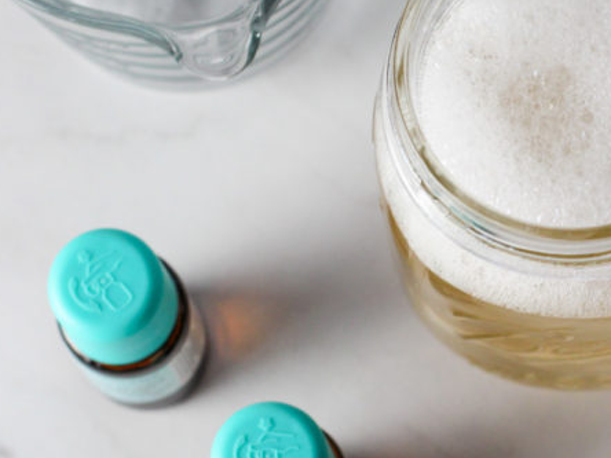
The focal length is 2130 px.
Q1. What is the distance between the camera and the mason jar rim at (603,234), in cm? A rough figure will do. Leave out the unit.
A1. 39

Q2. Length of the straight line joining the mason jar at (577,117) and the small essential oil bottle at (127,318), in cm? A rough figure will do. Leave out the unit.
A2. 11

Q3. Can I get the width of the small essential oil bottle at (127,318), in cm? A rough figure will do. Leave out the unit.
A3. 3

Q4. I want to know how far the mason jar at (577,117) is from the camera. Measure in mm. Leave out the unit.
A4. 399

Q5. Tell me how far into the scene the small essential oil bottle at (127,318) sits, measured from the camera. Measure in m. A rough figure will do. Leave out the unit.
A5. 0.43

